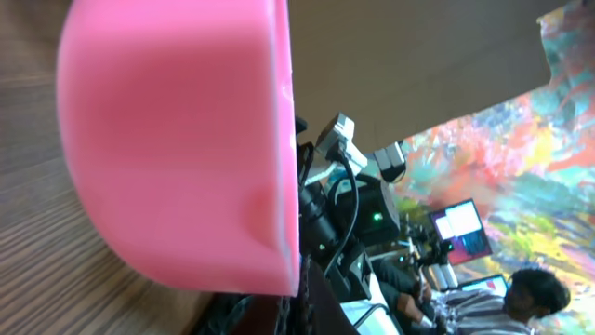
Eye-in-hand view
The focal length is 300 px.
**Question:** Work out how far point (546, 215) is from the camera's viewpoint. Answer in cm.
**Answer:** roughly 215.4 cm

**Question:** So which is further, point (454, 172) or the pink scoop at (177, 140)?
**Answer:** point (454, 172)

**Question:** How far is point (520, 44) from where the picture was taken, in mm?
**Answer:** roughly 697 mm

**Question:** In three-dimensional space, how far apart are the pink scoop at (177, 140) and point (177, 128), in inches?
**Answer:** roughly 0.1 in

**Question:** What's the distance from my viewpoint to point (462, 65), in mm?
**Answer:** roughly 749 mm

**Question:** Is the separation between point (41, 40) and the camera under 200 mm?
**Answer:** nope

